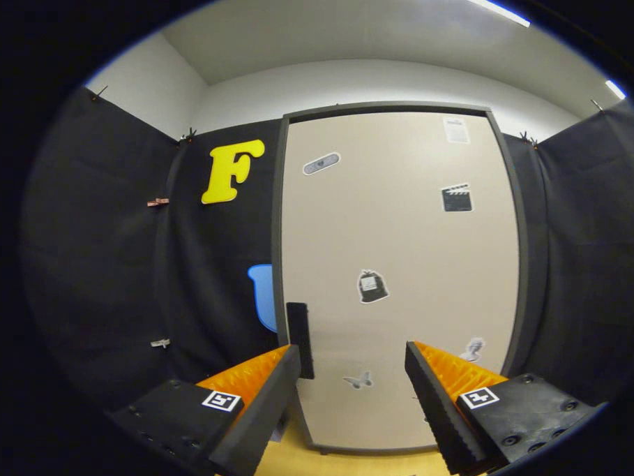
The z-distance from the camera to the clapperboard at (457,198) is 26.3 centimeters.
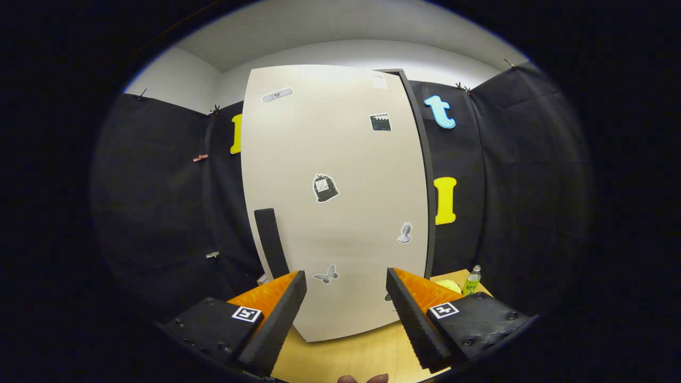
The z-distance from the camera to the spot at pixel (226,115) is 77.8 centimeters.
